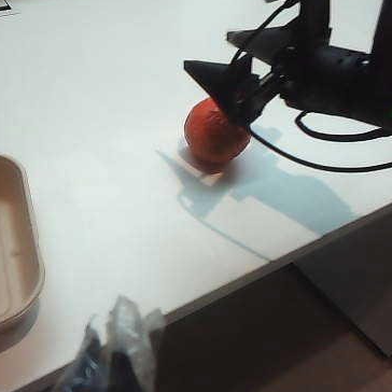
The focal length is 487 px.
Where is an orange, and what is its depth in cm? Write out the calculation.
Position in the image: (215, 136)
Edges: (188, 114), (234, 156)
Size in pixels = √((234 - 188)² + (156 - 114)²) = 62 px
Real size ≈ 7.0 cm
Distance from the camera = focal length · real size / size in pixels = 487 · 7.0 / 62 = 55.0 cm
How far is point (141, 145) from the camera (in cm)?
58.4
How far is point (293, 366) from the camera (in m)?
1.154
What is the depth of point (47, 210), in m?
0.502
